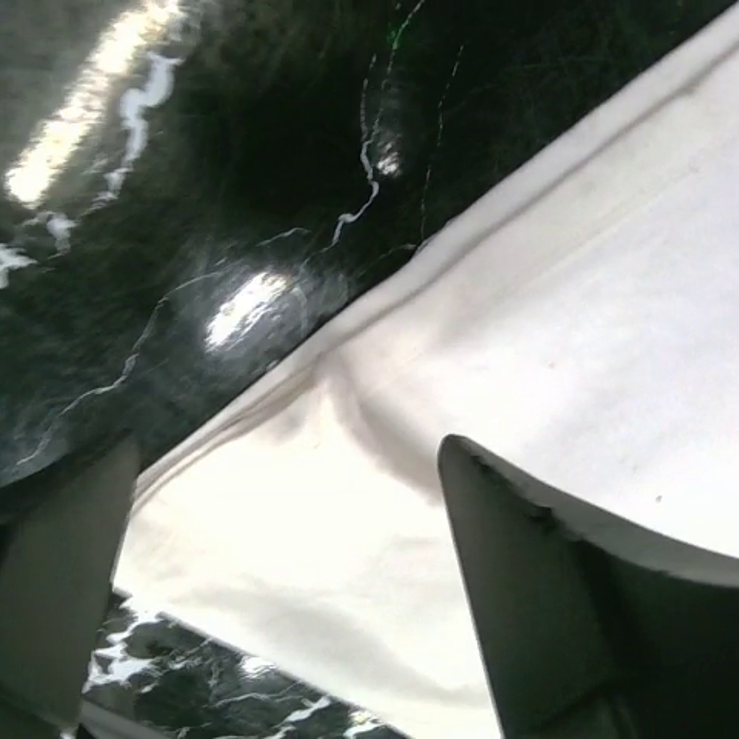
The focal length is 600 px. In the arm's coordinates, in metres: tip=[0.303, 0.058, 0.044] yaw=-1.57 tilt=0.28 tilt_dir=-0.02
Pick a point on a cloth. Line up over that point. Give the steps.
Cloth: pixel (588, 327)
Spot straight below the gripper: (288, 372)
Error right in the image ≈ 0.085 m
Error up in the image ≈ 0.017 m
Image right, in the arm's axes = (cos(yaw), sin(yaw)) = (cos(-1.57), sin(-1.57)) = (0.001, -1.000)
Image up, in the arm's axes = (-sin(yaw), cos(yaw)) = (1.000, 0.001)
Move = error right * image right + error up * image up = 0.085 * (0.001, -1.000) + 0.017 * (1.000, 0.001) = (0.017, -0.085) m
New position = tip + move = (0.303, 0.058) + (0.017, -0.085) = (0.320, -0.027) m
Distance to move = sqrt(0.017^2 + (-0.085)^2) = 0.087 m
Lined up already (within 0.02 m)? 0.087 >= 0.02, so no
